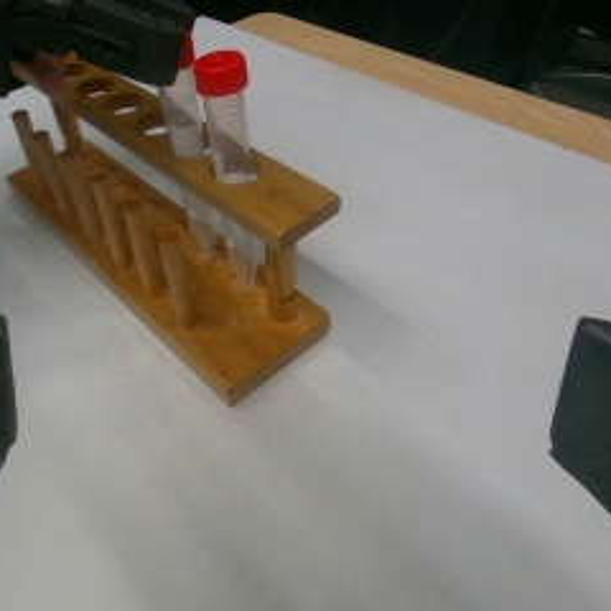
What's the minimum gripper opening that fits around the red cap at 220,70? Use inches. Approximately 0.7 inches.
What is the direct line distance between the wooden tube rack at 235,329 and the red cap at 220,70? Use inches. I'd say 4.7 inches.
